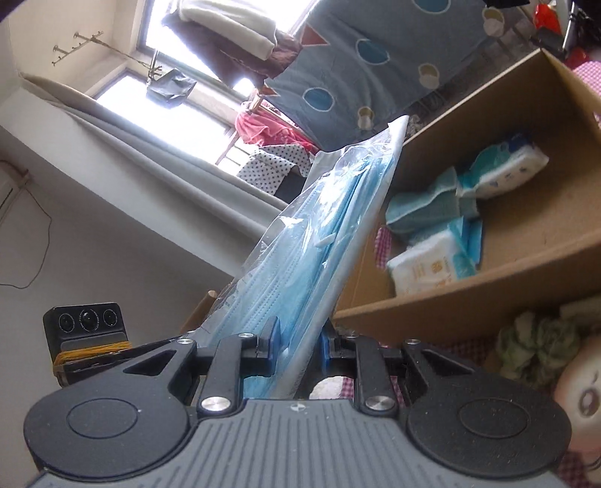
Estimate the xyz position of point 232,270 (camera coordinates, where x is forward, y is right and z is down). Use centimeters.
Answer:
(122.9, -29.7, 6.5)

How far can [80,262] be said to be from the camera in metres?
1.240

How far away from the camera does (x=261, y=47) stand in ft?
3.268

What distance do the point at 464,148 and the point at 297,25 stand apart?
5.084ft

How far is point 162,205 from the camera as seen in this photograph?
115.3 centimetres

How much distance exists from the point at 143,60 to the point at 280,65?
5.232 feet

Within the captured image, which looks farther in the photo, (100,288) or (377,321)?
(100,288)

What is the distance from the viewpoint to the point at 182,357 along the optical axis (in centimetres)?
8.2

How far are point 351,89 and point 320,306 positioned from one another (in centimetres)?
177.8

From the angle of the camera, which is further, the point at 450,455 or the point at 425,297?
the point at 425,297

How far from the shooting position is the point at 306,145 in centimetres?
203.8

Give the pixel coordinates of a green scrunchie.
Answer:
(536, 346)

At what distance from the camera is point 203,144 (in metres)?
2.024

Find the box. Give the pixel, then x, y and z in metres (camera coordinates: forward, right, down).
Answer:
[488,296], at (0.169, 0.137, 0.029)

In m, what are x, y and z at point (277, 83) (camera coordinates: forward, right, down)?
(1.643, -0.146, -1.166)

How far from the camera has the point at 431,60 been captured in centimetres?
114.7

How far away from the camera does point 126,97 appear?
1.725 meters

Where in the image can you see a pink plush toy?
(578,398)

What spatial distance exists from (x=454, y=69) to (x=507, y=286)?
161.6 cm

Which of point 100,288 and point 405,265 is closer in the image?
point 405,265
